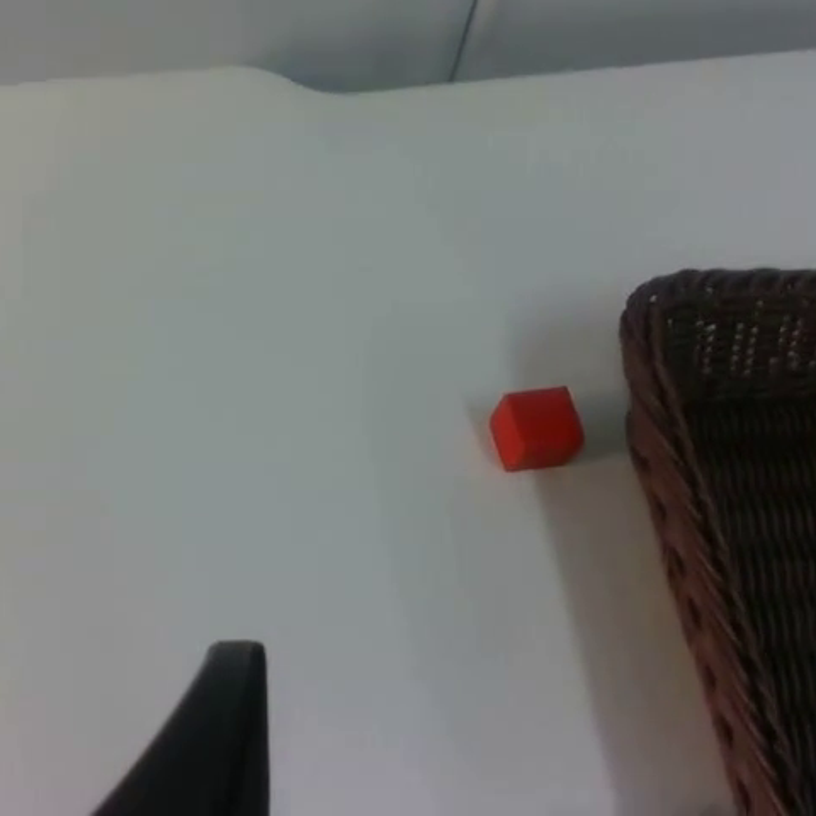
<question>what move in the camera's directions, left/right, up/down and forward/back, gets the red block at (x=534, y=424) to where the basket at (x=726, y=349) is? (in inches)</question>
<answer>3.6 inches to the right / 1.3 inches up / 0.9 inches forward</answer>
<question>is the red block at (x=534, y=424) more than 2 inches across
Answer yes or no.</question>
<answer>no</answer>
